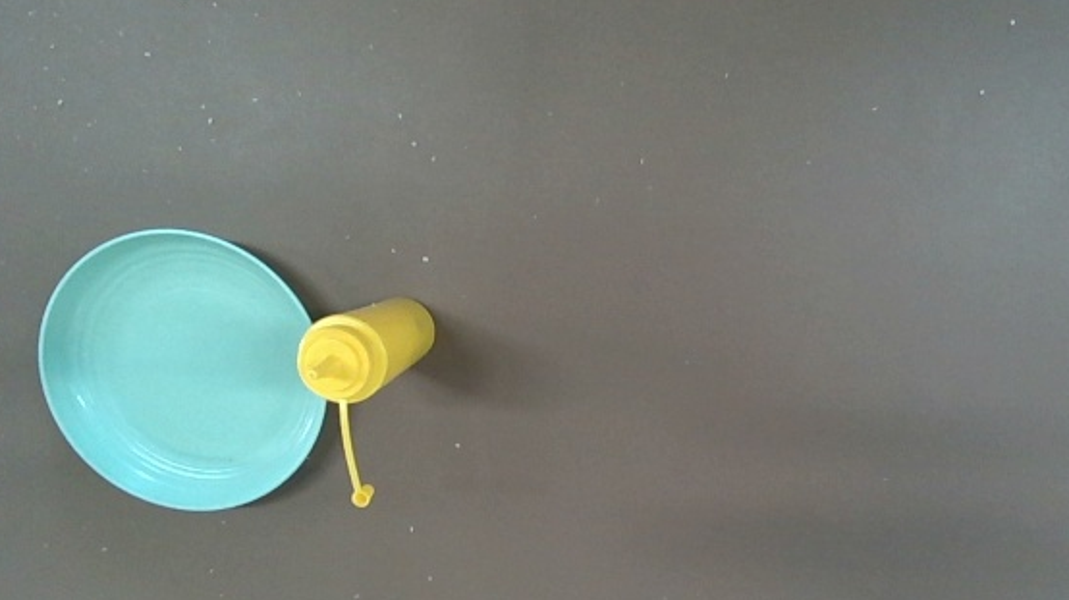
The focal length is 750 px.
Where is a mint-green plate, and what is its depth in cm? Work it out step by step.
Pixel: (172, 332)
Edge pixels: (154, 229), (202, 511)
Span in the image = sqrt((202 - 154)^2 + (511 - 229)^2) = 286 px
Actual span ≈ 20.0 cm
Distance from the camera = focal length * actual span / span in the image = 750 * 20.0 / 286 = 52.4 cm
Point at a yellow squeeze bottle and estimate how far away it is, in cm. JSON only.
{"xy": [352, 352], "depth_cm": 38.8}
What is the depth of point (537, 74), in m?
0.494
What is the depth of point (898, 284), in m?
0.526
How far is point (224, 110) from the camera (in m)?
0.498
